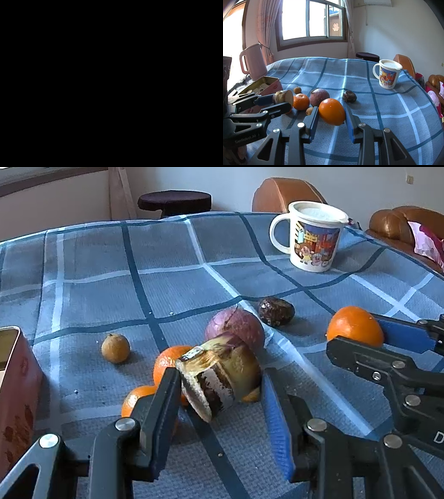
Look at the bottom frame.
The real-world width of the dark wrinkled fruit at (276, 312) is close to 39 millimeters.
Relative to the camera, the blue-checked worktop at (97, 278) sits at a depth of 318 millimeters.
